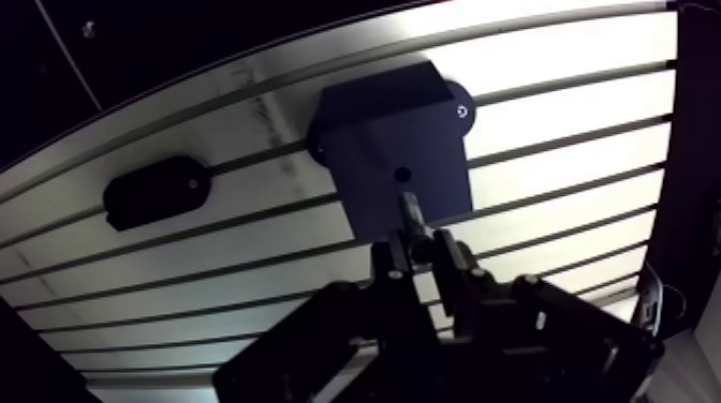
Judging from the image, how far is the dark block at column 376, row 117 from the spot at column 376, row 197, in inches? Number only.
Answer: 1.9
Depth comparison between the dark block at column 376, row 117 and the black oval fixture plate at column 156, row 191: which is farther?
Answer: black oval fixture plate
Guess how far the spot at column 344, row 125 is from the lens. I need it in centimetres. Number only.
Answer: 20.8
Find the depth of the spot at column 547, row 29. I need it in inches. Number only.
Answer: 9.3
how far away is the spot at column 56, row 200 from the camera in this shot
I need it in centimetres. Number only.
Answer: 31.7
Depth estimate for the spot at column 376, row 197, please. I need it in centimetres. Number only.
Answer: 23.3
